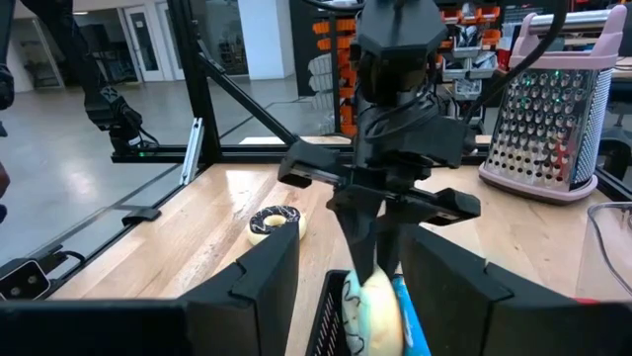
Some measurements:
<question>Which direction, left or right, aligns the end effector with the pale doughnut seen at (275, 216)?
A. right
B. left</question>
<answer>B</answer>
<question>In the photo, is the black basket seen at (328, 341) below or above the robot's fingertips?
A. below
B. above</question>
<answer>A</answer>
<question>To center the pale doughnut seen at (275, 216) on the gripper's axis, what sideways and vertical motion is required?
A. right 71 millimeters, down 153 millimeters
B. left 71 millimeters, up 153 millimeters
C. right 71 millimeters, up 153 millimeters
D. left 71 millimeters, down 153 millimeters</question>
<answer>D</answer>
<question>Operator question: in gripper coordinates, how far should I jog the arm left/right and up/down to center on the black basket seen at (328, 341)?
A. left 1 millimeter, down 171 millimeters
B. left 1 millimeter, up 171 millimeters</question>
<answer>A</answer>
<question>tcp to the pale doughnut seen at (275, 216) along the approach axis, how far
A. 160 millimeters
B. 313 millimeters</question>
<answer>B</answer>
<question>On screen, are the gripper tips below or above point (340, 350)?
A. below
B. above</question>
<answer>B</answer>
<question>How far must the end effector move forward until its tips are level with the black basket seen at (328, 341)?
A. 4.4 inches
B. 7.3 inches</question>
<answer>A</answer>
